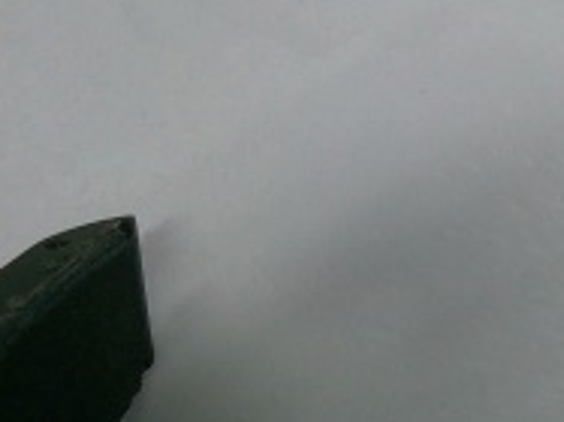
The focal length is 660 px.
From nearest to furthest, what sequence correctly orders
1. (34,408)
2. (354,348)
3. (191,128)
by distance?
(34,408) → (354,348) → (191,128)

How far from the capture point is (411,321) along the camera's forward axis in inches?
3.94

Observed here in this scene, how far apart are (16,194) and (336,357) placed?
0.205 feet

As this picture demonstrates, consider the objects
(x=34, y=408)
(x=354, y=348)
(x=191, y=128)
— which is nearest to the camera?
(x=34, y=408)

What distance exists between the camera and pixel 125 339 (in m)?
0.09

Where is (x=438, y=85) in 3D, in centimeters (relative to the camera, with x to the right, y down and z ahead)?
(2.9, -2.3, 11.7)

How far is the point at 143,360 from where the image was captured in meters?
0.10

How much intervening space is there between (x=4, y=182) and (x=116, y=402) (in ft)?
0.19

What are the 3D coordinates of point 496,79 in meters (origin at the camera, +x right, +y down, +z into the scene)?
(0.039, -0.024, 0.115)

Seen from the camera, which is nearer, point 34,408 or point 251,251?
point 34,408

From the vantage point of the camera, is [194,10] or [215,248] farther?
[194,10]

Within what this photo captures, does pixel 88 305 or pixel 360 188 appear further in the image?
pixel 360 188

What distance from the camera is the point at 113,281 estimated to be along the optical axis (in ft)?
0.27

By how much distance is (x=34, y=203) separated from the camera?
0.397ft

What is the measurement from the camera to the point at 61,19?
138 mm

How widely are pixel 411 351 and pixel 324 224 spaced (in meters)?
0.03

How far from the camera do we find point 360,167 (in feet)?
0.37

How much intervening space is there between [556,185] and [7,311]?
8.1 cm

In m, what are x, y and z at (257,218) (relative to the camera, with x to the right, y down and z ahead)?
(-0.003, 0.001, 0.112)

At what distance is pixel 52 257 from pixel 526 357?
0.216 feet

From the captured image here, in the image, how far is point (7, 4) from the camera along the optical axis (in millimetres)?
142

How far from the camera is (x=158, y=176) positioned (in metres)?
0.12

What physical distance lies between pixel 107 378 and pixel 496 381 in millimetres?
53
